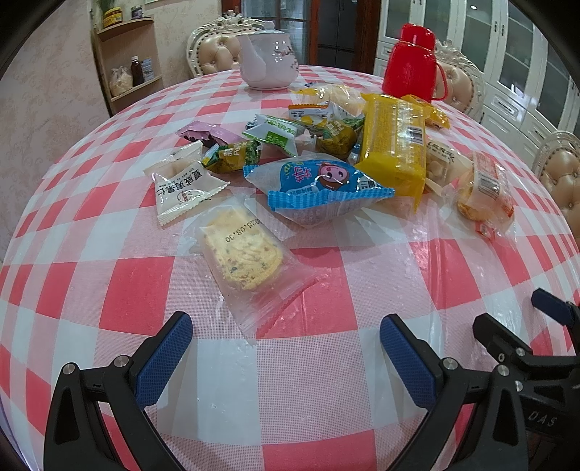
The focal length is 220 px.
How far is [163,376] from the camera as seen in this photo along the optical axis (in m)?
0.073

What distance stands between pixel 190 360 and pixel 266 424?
5.2cm

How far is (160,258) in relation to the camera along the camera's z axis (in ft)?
0.454

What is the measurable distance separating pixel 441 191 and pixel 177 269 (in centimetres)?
23.5

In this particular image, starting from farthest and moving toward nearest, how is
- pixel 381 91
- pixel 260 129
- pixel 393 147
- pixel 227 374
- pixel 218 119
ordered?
pixel 381 91
pixel 218 119
pixel 260 129
pixel 393 147
pixel 227 374

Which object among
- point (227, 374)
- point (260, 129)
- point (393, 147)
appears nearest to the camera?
point (227, 374)

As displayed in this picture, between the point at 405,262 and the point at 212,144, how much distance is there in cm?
21.5

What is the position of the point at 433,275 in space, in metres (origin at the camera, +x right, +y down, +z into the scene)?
(0.103, 0.017, 0.131)

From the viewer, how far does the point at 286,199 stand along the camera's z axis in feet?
0.400

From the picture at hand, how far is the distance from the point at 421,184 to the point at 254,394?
0.578 ft

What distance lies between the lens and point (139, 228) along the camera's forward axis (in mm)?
156

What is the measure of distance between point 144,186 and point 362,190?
20.4 cm

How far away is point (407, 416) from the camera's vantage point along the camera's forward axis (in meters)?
0.080

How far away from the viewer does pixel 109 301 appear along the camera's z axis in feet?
0.383

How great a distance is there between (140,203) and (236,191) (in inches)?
3.75

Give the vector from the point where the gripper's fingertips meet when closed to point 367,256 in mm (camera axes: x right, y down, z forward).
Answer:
(54, -31, 10)

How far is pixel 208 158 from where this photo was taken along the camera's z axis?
7.02 inches

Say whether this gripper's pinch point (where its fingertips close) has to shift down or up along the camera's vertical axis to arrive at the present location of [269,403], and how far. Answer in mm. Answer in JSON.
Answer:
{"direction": "down", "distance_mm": 39}

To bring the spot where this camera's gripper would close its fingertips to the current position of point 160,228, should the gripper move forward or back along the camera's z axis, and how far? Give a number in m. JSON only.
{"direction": "forward", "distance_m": 0.025}

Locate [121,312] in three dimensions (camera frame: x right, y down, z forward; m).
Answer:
(-0.108, 0.040, 0.113)

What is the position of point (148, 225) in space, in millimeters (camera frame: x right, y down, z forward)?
(-112, -20, 157)

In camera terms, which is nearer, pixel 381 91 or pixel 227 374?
pixel 227 374

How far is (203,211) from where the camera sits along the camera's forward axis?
0.165 meters

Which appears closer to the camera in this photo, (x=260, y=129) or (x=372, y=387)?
(x=372, y=387)

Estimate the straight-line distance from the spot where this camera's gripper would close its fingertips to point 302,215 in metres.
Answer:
0.057

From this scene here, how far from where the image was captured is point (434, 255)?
0.462 ft

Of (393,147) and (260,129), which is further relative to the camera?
(260,129)
